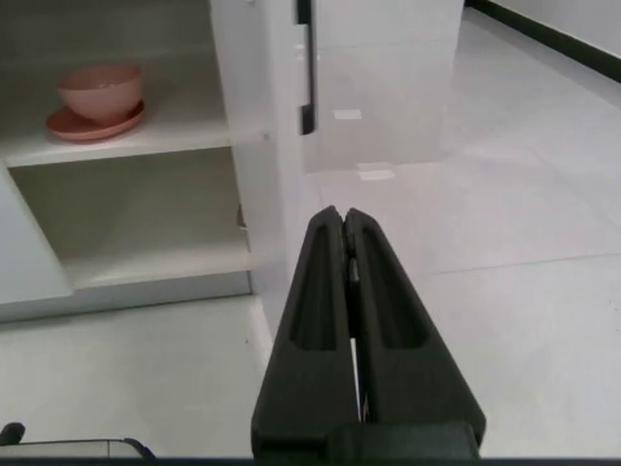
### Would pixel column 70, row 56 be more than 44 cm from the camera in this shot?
yes

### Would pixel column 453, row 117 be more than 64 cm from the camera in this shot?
yes

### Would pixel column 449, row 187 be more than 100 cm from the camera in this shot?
yes

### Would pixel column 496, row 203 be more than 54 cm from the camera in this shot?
yes

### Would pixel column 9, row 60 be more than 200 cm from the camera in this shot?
no

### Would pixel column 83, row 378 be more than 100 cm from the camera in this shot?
no

